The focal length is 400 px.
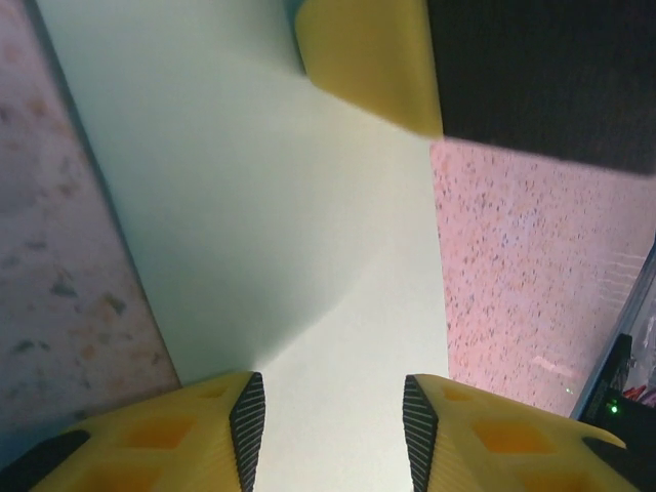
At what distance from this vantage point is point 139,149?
70mm

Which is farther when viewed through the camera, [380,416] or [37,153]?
[380,416]

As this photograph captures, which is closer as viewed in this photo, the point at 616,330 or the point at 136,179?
the point at 136,179

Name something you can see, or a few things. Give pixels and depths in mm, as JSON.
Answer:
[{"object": "flat paper", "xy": [287, 226], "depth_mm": 95}]

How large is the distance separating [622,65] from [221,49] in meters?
0.066

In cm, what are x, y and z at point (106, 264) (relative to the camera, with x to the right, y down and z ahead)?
(-3.9, 0.3, 7.0)

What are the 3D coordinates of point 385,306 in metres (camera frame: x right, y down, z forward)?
(0.019, 0.020, 0.128)

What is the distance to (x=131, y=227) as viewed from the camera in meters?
0.071

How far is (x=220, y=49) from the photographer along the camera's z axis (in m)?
0.077

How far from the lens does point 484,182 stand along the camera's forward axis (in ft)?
0.521

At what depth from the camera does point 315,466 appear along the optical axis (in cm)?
11.8

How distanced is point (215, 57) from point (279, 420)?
0.286 feet

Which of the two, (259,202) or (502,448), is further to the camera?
(259,202)

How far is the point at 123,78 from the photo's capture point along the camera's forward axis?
66 mm

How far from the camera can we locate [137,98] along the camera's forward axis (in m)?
0.068

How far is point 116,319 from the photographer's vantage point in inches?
2.84

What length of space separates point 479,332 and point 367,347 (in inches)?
3.10

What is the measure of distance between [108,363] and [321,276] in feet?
0.173
